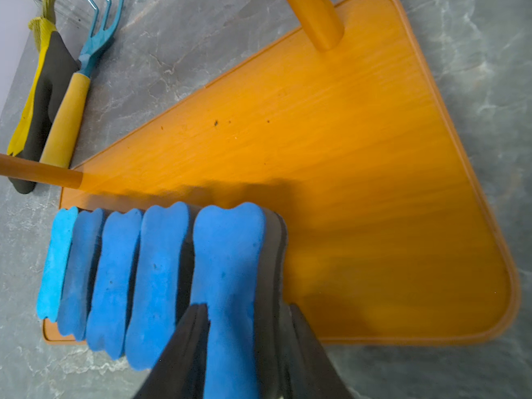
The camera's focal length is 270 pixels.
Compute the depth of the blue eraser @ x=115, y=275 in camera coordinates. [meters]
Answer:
0.146m
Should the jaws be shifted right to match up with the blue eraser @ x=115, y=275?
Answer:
No
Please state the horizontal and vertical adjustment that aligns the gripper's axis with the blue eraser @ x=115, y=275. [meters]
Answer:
0.068m to the left; 0.026m down
